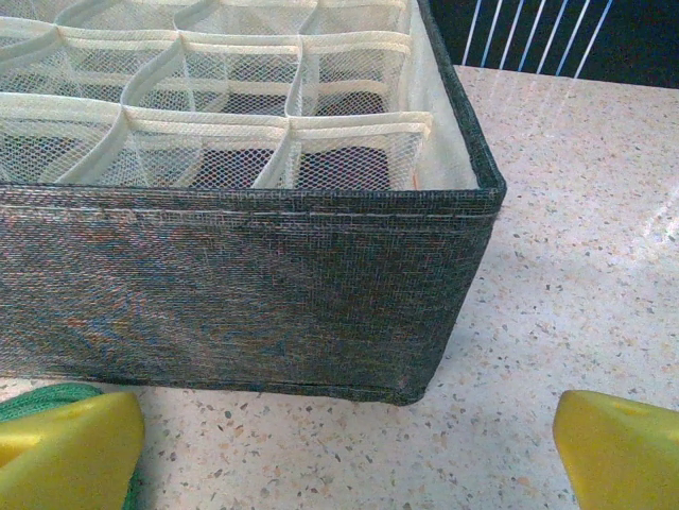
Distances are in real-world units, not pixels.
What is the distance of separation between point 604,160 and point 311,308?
0.962ft

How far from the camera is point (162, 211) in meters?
0.098

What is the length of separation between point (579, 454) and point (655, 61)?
1.494 feet

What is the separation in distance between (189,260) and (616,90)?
44.7 centimetres

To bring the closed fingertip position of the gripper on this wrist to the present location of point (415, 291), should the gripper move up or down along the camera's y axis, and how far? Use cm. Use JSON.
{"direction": "up", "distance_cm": 2.5}

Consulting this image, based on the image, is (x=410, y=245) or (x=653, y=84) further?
(x=653, y=84)

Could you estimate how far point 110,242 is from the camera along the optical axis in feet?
0.349

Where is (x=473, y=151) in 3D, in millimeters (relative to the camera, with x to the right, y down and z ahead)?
(36, -29, 112)

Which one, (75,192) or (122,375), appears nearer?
(75,192)

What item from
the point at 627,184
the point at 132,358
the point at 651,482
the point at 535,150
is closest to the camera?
the point at 651,482

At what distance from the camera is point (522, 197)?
10.94 inches

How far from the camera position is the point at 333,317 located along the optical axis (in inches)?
5.16

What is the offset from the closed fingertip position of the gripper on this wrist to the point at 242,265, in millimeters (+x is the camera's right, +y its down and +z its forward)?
(-28, -33, 21)

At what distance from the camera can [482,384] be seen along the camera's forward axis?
184 millimetres

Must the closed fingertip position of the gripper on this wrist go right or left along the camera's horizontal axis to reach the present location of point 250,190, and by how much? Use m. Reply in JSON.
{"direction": "left", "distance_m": 0.022}

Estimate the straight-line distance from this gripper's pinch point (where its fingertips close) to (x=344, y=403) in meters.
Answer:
0.086

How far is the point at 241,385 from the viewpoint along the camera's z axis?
17.0cm

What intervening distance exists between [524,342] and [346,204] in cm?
14.5

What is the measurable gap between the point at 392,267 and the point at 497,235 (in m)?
0.162

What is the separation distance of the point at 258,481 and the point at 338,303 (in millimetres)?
80

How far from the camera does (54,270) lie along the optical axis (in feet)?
0.377

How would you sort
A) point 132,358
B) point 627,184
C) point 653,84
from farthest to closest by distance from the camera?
point 653,84 → point 627,184 → point 132,358

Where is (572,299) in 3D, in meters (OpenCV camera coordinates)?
(0.123, 0.021, 0.220)

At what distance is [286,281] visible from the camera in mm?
119

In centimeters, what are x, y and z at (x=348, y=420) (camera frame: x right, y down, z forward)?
(0.3, 6.6, 17.0)

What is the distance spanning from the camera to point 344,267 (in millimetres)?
113

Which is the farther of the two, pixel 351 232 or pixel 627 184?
pixel 627 184
